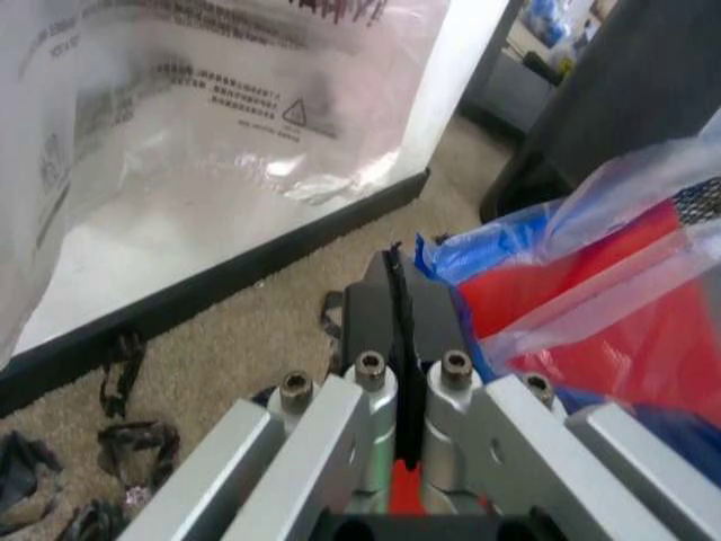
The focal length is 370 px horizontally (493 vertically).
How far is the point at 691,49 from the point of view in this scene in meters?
0.535

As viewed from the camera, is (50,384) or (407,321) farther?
(50,384)

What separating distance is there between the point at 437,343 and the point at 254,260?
378mm

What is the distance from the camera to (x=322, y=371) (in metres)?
0.465

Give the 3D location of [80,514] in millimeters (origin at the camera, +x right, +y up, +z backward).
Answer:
(-229, -151, -297)

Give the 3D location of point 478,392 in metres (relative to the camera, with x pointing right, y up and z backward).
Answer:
(0.026, -0.020, -0.079)

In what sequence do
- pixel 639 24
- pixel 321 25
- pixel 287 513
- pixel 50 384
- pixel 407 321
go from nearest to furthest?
pixel 287 513
pixel 407 321
pixel 321 25
pixel 50 384
pixel 639 24

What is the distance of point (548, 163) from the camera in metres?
0.696

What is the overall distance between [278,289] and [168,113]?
0.282 meters

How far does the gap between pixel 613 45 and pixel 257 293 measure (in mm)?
637

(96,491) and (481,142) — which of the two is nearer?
(96,491)

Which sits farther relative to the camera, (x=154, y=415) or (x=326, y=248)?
(x=326, y=248)

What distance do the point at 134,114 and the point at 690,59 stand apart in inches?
28.56

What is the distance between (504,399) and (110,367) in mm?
395

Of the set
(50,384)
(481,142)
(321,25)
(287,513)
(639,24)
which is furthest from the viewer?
(481,142)

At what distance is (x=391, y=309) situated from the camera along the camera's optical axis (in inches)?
4.47

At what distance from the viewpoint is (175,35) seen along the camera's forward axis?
203mm

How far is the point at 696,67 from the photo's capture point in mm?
541

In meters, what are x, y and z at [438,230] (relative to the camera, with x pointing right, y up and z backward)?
(0.164, 0.061, -0.740)

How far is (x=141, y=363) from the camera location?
1.218ft

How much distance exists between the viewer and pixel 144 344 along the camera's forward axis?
0.381 m

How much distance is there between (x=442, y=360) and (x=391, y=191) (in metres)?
0.565

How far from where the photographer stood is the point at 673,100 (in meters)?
0.571
